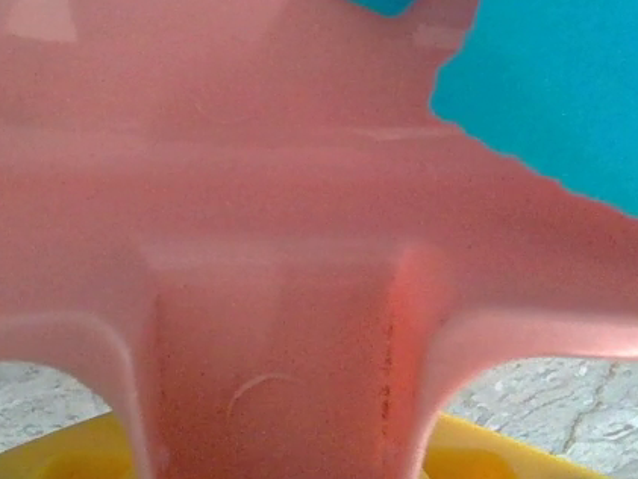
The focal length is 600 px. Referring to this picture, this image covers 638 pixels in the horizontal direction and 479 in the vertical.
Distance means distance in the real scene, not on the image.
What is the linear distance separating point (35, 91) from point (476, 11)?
0.055 meters

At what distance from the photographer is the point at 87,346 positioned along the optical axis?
4.7 cm

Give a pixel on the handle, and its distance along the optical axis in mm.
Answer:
(275, 413), 57 mm

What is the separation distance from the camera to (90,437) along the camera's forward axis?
0.244ft

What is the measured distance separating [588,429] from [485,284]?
119 millimetres

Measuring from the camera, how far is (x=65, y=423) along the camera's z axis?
0.395 feet

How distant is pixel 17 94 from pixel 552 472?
78 millimetres

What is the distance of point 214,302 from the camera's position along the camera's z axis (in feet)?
0.173

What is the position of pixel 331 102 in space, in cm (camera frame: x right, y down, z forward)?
(0.1, -1.7, 7.4)

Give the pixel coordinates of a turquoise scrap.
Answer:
[623, 18]

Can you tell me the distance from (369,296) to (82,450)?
0.043 m

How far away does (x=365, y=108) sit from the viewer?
0.074 metres

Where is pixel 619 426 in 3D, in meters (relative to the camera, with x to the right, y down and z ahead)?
(0.072, 0.045, 0.153)

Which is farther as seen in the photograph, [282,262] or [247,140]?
[247,140]

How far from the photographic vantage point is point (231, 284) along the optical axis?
0.171 ft

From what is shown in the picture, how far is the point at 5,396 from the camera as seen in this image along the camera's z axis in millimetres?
113

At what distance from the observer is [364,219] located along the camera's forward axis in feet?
0.196

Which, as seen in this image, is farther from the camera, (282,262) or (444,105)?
(444,105)
